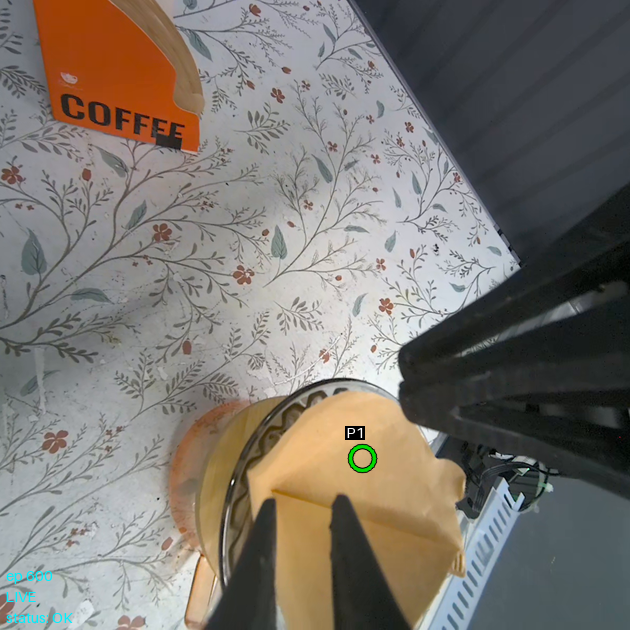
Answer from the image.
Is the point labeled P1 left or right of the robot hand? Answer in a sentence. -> From the hand's current position, the point labeled P1 is to the right.
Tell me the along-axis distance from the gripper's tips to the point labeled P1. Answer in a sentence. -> The approach-axis offset between the TCP and the point labeled P1 is 1.7 inches.
